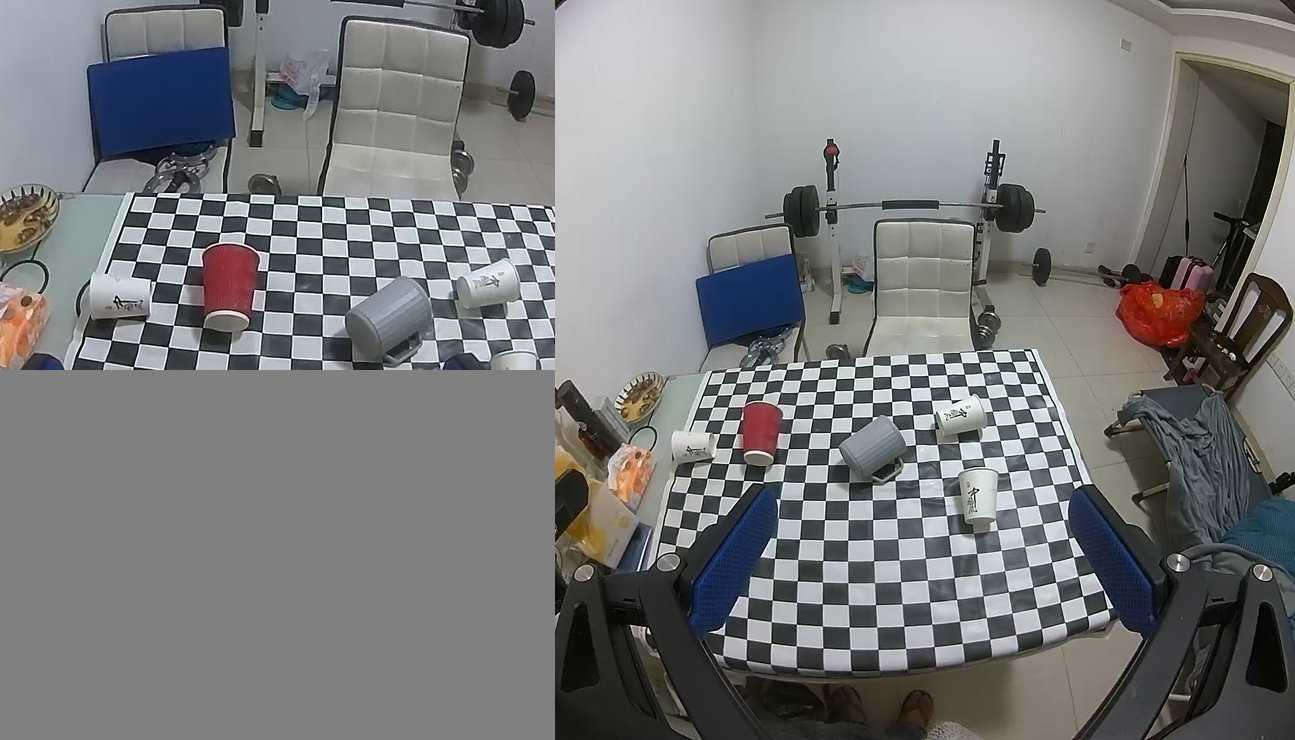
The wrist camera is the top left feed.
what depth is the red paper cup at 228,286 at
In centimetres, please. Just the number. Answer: 66.5
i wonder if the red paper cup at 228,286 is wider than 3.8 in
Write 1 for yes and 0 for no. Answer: 0
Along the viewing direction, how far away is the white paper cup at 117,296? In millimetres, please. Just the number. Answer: 665
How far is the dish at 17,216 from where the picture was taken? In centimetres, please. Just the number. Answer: 84.6
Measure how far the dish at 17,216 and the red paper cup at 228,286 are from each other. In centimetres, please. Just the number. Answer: 47.5
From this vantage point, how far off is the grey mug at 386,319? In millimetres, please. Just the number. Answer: 607
